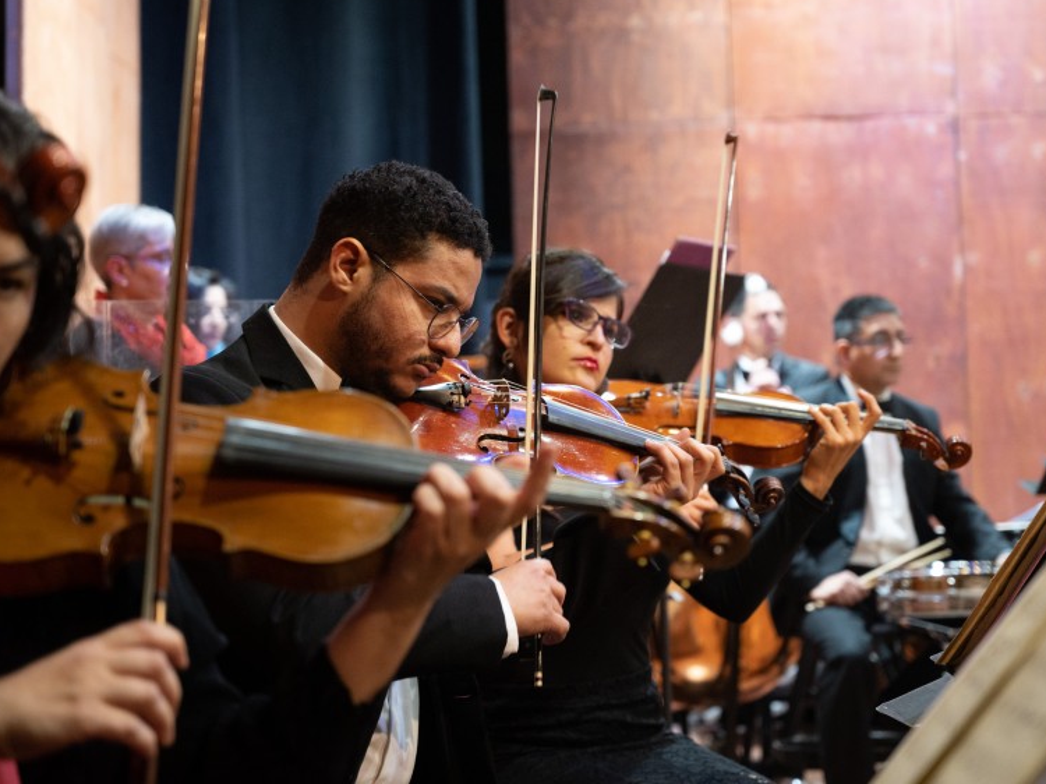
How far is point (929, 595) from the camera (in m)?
3.82
